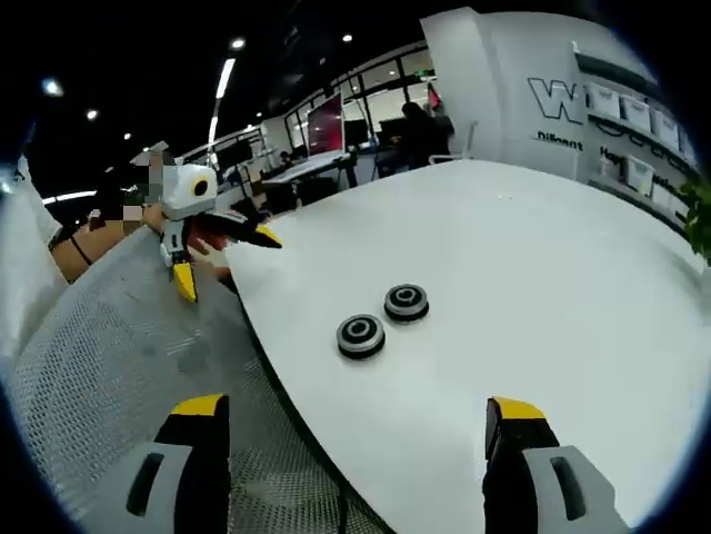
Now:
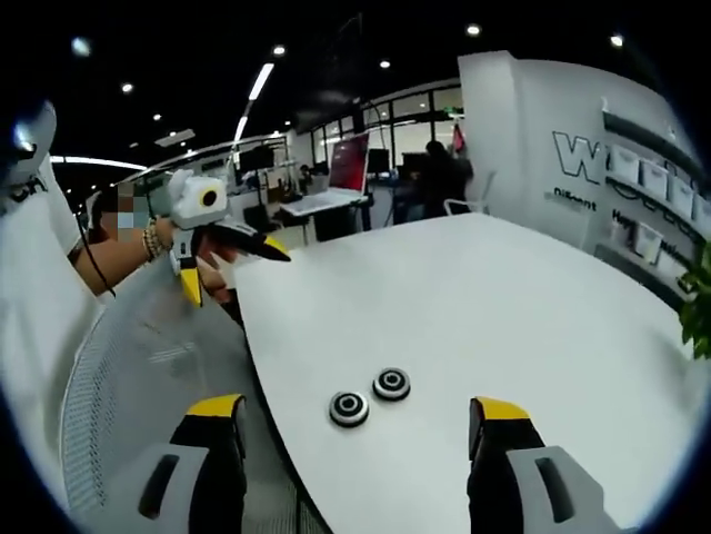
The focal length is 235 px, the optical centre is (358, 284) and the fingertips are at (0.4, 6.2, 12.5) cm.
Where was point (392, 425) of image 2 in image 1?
[415, 347]
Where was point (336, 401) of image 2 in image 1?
[343, 328]
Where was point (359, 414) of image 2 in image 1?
[373, 339]
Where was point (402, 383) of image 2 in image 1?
[419, 297]
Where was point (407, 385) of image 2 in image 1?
[424, 300]
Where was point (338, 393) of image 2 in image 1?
[345, 320]
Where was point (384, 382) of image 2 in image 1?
[398, 299]
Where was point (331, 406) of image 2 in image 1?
[339, 335]
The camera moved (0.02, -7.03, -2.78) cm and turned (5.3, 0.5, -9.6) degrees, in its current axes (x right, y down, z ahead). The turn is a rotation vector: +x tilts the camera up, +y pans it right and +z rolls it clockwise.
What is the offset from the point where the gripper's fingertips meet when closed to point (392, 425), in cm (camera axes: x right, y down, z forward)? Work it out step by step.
In image 1: (415, 347)
Lens distortion: too large to triangulate
Depth by eye ≈ 22.0 cm
Right of the camera ≈ 3.7 cm
Down from the camera ≈ 15.2 cm
From the fingertips = (right, down, depth) − fingertips = (3.7, 15.2, 22.0) − (0.4, 6.2, 12.5) = (3.3, 9.0, 9.5) cm
Would the fingertips close on that exact spot? no
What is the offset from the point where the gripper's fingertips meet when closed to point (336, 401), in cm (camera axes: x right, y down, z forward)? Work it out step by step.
In image 1: (343, 328)
Lens distortion: too large to triangulate
Depth by eye ≈ 23.3 cm
Right of the camera ≈ -2.4 cm
Down from the camera ≈ 12.6 cm
From the fingertips = (right, down, depth) − fingertips = (-2.4, 12.6, 23.3) − (0.4, 6.2, 12.5) = (-2.8, 6.4, 10.8) cm
Would the fingertips close on that exact spot? no
